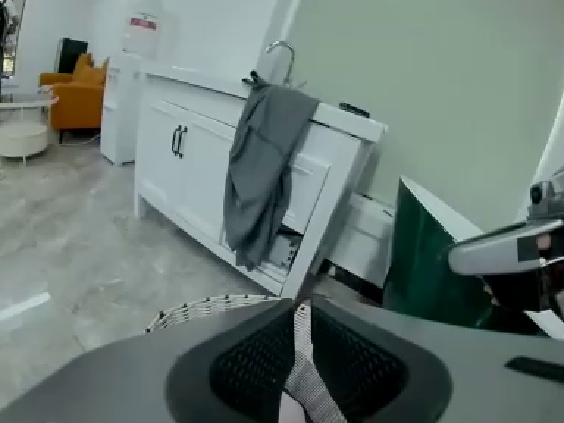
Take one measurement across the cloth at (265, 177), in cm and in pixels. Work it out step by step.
Actual span: about 17.7 cm
Edge pixels: (230, 167), (290, 184)
Apparent span = sqrt((290 - 230)^2 + (184 - 167)^2) = 62 px
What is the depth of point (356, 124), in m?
0.523
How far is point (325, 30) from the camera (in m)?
1.070
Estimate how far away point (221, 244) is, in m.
0.811
